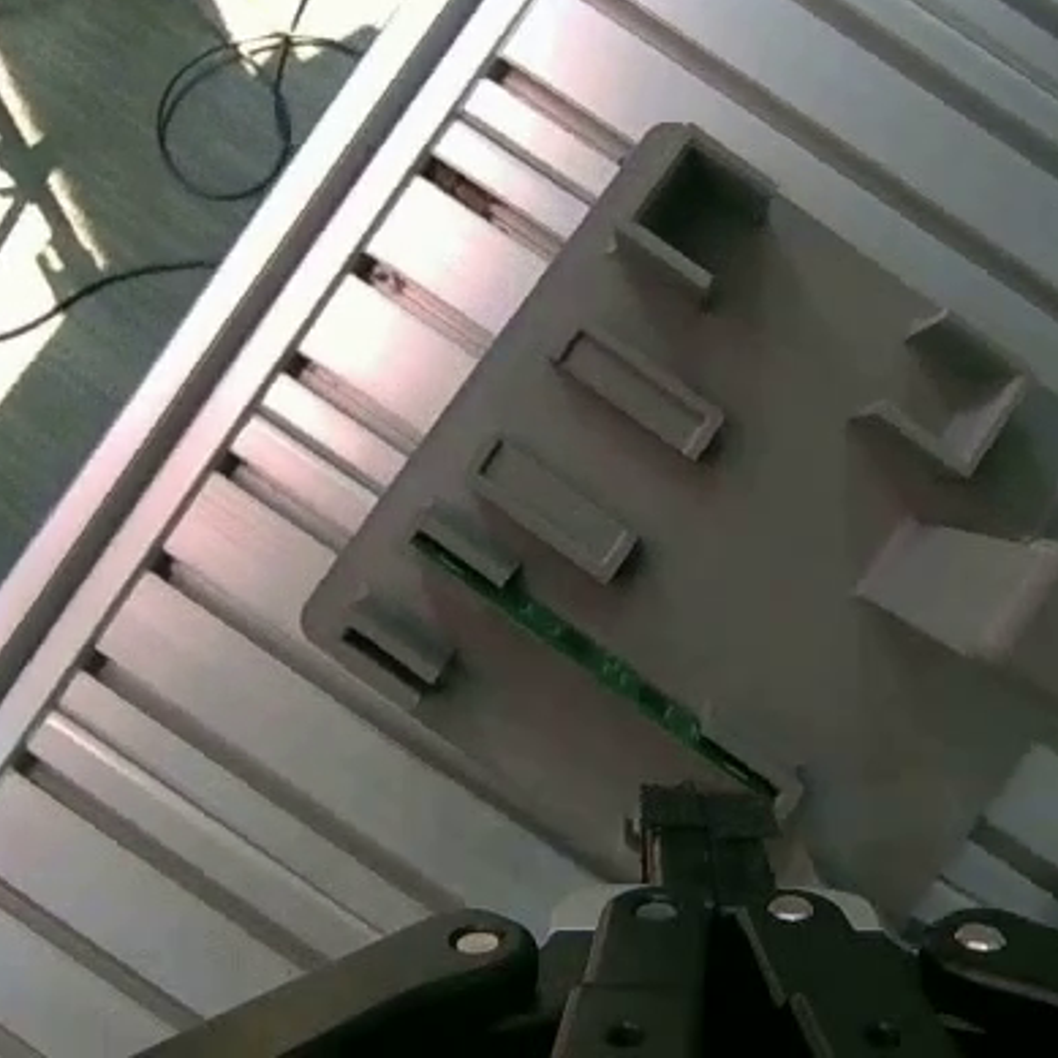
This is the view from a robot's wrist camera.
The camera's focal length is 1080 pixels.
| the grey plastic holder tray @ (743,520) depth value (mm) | 348 |
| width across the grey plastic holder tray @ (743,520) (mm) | 214 |
